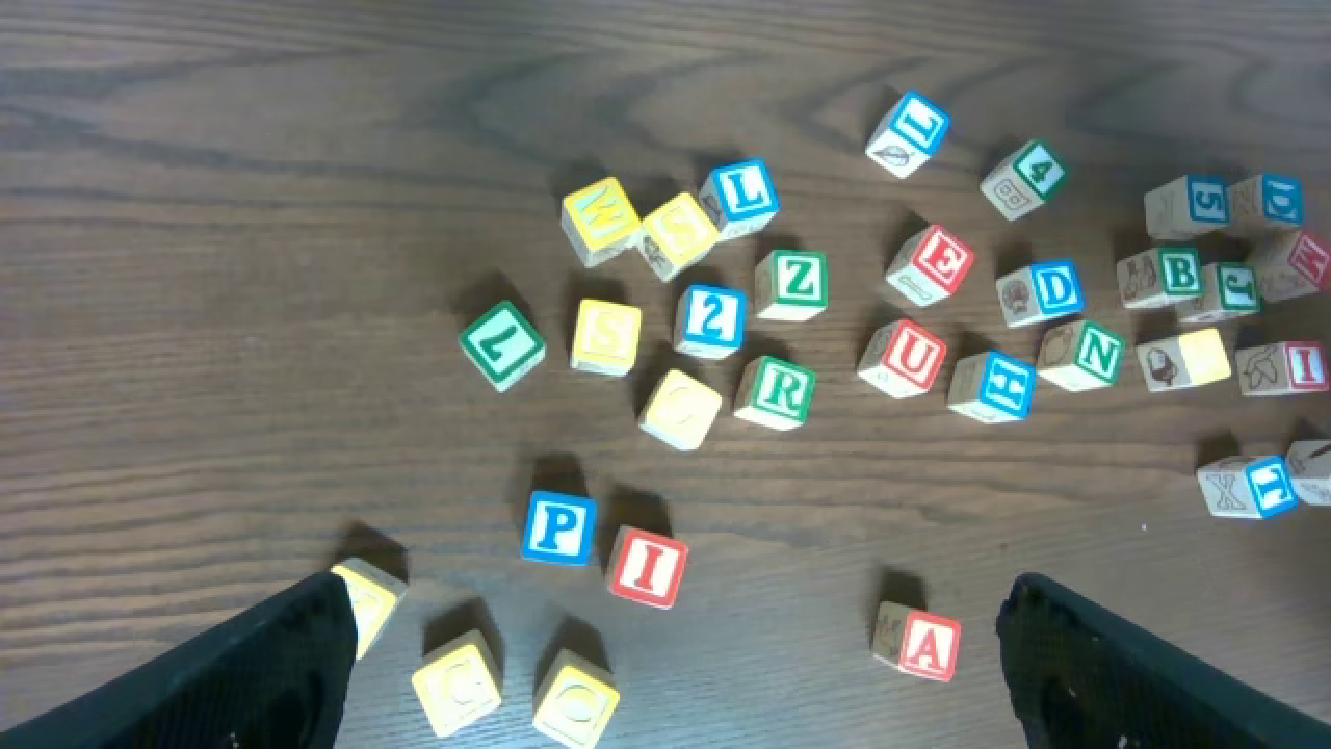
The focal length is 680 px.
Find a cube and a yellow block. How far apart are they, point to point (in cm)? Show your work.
Cube: pixel (907, 136), depth ≈ 37.9 cm
Yellow block: pixel (454, 685), depth ≈ 29.1 cm
Gap in the image plane ≈ 35.2 cm
Depth gap = 37.9 - 29.1 = 8.8 cm
Straight-line distance = √(gap in the image plane² + depth gap²) = √(35.2² + 8.8²) = 36.3 cm
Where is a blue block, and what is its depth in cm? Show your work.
Position in the image: (562, 512)
Edges: (554, 562), (565, 497)
Size in the image = √((565 - 554)² + (562 - 497)²) = 66 px
True size ≈ 3.0 cm
Depth = focal length × true size / size in the image = 680 × 3.0 / 66 = 30.9 cm
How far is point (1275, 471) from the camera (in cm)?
39.2
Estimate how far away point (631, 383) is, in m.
0.357
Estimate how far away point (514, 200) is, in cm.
36.1
